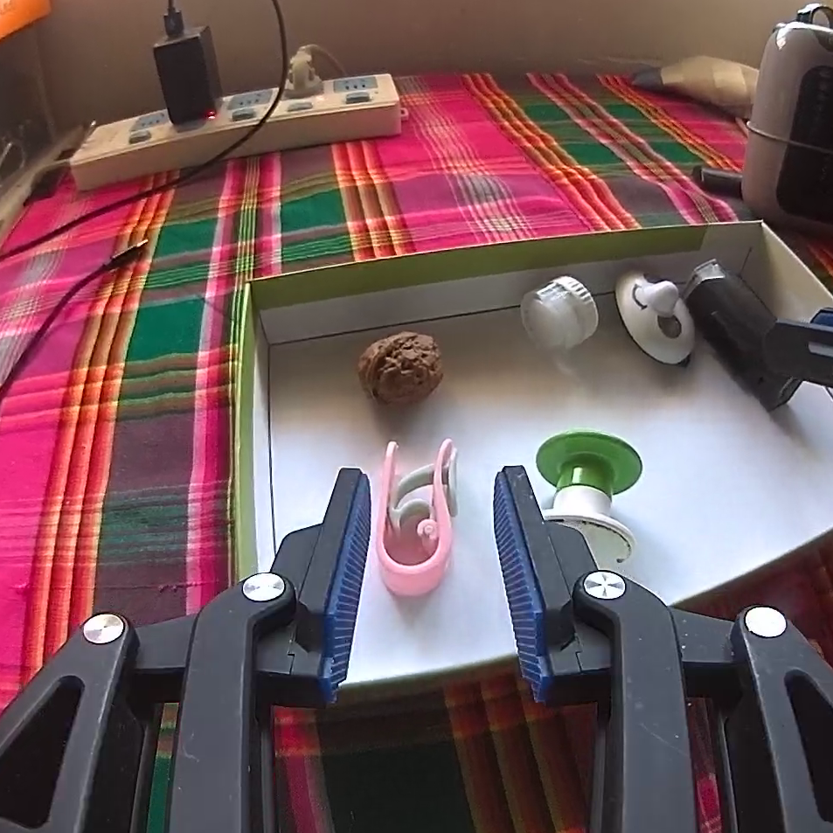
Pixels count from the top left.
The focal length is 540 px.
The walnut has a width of 0.029m.
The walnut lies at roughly 0.180m from the camera.
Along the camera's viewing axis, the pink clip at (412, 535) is 0.147m out.
